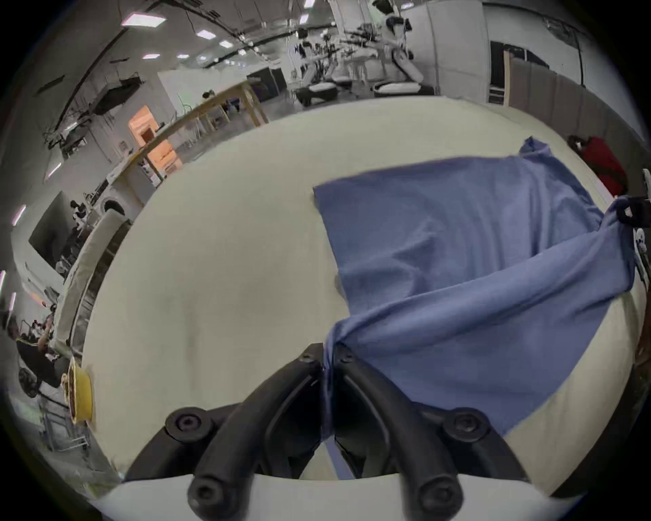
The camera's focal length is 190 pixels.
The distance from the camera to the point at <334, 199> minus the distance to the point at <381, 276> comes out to 9.3 cm.
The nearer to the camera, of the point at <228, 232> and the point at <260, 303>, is the point at <260, 303>.
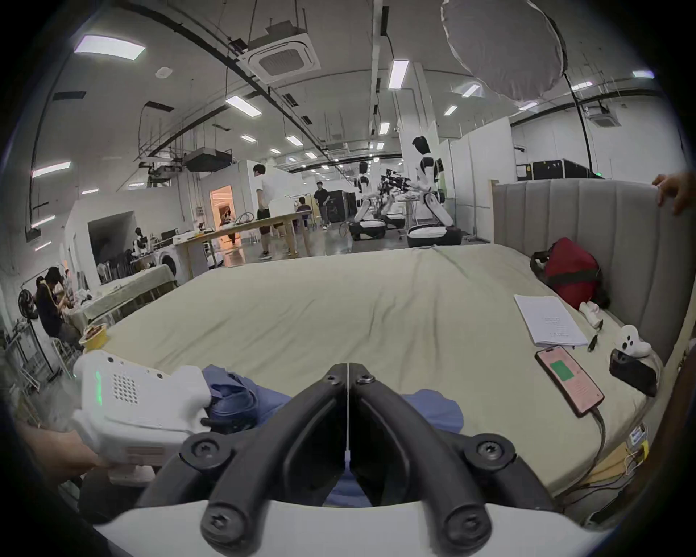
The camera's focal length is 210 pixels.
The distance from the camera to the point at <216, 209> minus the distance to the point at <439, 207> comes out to 434.5 cm.
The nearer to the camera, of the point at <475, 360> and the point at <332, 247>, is the point at <475, 360>.
